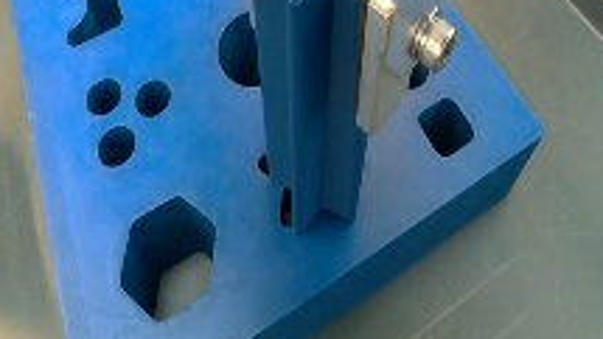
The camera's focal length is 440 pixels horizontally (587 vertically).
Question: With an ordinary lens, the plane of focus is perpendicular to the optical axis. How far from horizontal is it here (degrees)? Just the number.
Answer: 30

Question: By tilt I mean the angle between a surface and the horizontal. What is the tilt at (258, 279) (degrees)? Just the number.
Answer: 1

